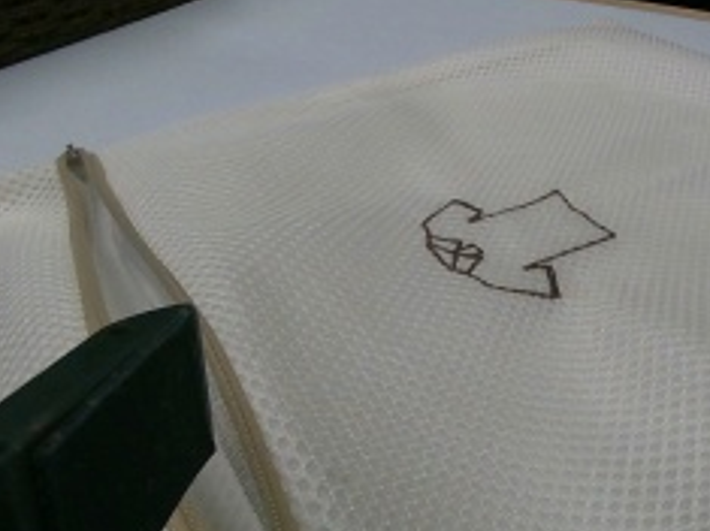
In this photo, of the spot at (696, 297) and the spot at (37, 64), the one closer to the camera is the spot at (696, 297).
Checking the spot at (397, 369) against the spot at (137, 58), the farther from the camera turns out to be the spot at (137, 58).
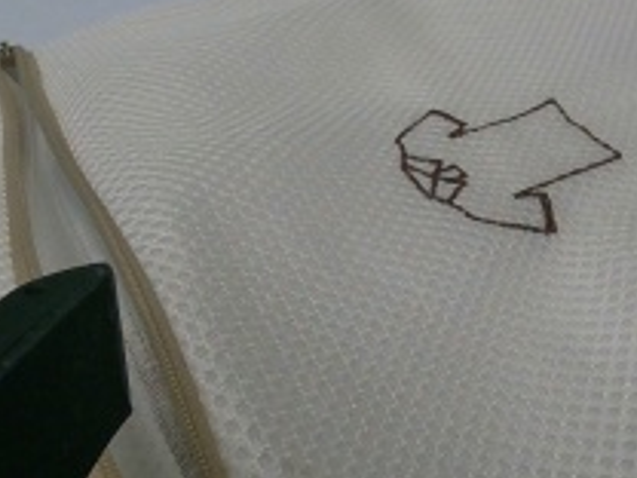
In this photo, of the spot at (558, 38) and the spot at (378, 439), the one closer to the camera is the spot at (378, 439).
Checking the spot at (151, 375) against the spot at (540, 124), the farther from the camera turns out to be the spot at (540, 124).
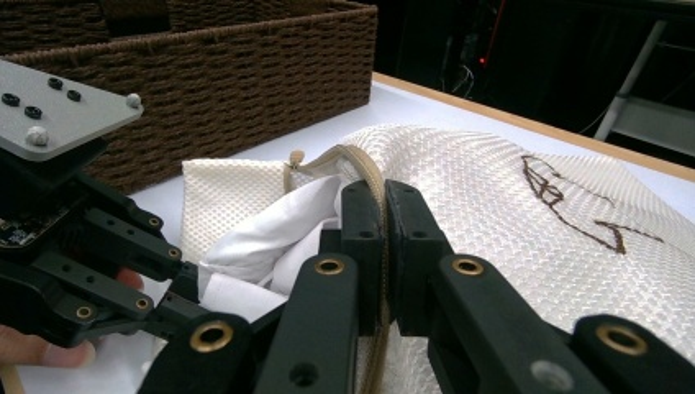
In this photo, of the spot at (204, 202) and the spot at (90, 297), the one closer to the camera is the spot at (90, 297).
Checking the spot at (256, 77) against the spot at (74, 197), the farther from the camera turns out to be the spot at (256, 77).
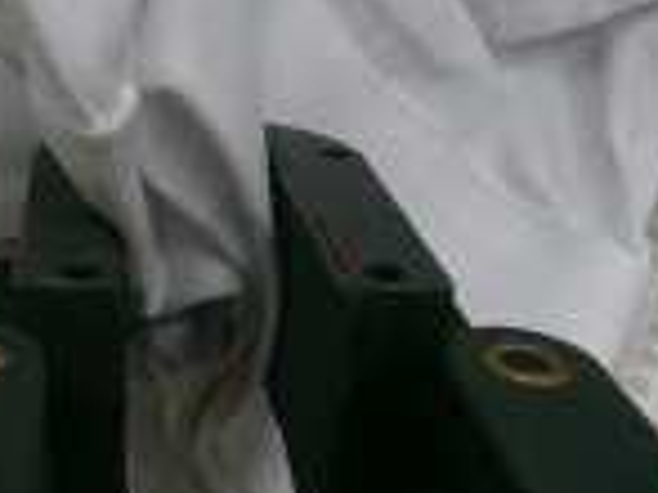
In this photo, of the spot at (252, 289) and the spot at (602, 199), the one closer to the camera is the spot at (252, 289).
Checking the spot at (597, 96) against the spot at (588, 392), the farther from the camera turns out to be the spot at (597, 96).
